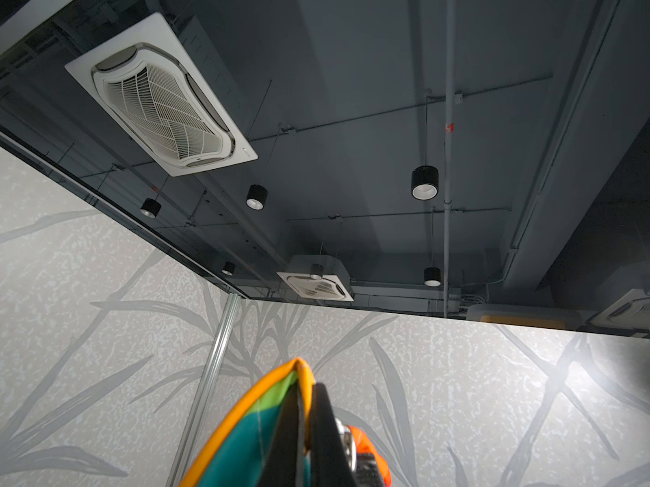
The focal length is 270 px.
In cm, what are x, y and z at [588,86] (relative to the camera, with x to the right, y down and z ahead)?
(148.2, -82.8, 164.1)

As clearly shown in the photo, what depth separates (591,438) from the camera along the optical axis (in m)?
0.533

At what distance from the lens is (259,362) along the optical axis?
31.76 inches

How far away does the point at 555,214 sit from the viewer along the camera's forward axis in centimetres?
243.0

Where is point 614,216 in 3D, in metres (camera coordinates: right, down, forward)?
(2.783, -0.243, 2.827)

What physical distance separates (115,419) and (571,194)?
296.6 centimetres

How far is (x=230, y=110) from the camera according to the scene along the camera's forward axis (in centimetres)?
184.3

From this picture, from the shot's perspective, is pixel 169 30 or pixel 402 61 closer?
pixel 169 30

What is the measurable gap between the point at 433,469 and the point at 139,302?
0.737 meters

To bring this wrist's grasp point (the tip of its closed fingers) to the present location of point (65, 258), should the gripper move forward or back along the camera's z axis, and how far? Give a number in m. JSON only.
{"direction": "forward", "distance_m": 0.404}

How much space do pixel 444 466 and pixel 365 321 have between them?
1.047 feet

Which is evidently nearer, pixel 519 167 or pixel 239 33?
pixel 239 33

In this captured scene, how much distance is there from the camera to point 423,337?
0.693 meters

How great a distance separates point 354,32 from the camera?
6.652 ft

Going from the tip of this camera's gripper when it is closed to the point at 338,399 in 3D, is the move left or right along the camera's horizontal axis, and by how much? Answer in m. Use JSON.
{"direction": "right", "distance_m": 0.038}

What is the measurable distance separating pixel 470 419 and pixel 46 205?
3.028 feet

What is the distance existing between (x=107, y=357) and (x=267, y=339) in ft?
1.316

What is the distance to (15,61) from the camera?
2089 mm

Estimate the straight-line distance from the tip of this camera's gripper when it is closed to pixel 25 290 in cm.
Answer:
62.8

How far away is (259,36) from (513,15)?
5.782 ft

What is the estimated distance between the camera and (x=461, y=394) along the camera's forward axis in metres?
0.621

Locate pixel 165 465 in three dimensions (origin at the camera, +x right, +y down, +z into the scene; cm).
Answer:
(-42.3, 54.9, 69.8)

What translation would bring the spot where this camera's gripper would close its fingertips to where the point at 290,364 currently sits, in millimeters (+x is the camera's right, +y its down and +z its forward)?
(-6, -8, 8)

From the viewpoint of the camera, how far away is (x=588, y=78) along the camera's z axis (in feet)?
5.354

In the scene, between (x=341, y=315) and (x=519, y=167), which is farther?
(x=519, y=167)

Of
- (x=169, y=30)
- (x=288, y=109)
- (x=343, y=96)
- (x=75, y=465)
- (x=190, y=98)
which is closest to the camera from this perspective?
(x=75, y=465)

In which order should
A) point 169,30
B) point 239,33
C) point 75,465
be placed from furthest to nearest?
point 239,33
point 169,30
point 75,465
